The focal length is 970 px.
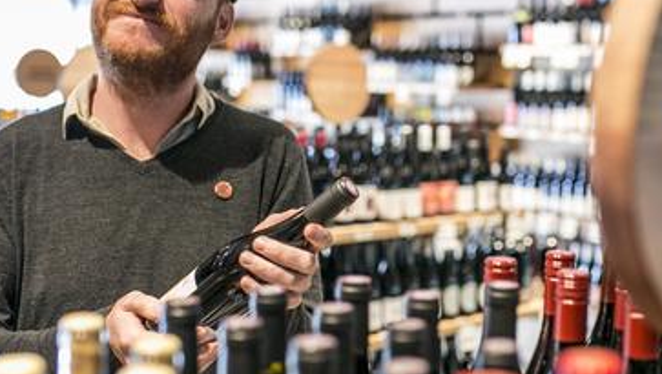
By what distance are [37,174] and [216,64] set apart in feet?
22.7

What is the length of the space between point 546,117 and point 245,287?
4.43 meters

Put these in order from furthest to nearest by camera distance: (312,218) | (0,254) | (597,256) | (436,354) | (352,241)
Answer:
1. (597,256)
2. (352,241)
3. (0,254)
4. (312,218)
5. (436,354)

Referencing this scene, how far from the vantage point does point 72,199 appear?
1766 mm

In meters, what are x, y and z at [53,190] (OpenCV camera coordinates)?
(-0.50, 0.01, 1.76)

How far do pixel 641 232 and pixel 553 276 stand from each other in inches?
17.4

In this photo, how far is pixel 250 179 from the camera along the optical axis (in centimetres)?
188

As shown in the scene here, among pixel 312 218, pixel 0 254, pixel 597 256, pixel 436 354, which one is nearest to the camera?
pixel 436 354

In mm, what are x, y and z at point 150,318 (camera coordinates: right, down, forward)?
(-249, 181, 1346)

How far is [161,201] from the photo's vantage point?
180cm

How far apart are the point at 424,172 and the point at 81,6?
663 cm

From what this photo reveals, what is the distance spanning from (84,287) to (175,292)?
299 mm

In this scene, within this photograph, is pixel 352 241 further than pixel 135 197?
Yes

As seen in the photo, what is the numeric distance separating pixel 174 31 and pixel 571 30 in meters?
4.18

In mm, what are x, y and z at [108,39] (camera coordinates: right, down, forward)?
(-397, -264, 1750)

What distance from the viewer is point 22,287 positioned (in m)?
1.75

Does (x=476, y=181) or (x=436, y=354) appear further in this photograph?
(x=476, y=181)

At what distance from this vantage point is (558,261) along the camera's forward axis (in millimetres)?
1121

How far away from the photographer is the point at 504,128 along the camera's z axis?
19.6ft

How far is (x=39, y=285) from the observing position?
5.68ft

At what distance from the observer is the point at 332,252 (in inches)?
151

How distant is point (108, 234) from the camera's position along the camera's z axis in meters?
1.77

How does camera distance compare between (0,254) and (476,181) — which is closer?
(0,254)
